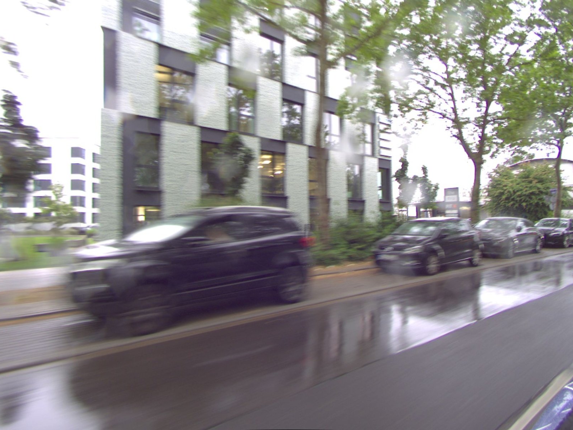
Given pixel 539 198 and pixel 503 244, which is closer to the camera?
pixel 503 244

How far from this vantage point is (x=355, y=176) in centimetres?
2812

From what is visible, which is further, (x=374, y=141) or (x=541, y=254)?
(x=374, y=141)

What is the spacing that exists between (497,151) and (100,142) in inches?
954

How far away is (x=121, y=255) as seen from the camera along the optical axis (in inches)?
177

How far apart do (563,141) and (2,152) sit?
28.9 meters

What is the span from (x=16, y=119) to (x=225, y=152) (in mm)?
7895

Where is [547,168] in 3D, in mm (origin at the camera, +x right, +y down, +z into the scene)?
(31363, -5404, 42343)

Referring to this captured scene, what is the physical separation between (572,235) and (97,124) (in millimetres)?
22783

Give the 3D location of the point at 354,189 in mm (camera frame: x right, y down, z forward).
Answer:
(5445, -1974, 28267)

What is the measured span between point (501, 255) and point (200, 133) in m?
15.4

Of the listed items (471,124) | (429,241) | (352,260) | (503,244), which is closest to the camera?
(429,241)

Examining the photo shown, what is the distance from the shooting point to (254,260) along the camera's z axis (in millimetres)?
5538

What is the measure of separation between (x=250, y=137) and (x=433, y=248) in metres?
14.9

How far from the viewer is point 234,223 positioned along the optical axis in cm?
586

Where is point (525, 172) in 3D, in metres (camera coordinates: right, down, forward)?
(29.16, -5.01, 42.85)

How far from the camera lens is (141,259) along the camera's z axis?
15.1 feet

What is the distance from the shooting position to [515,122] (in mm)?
19266

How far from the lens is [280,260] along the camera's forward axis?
232 inches

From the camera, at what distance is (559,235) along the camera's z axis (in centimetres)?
1642

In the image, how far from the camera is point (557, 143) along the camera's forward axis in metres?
23.3

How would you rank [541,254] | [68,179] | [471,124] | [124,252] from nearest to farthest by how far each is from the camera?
[124,252] < [541,254] < [471,124] < [68,179]

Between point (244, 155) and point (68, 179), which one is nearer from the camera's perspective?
point (244, 155)
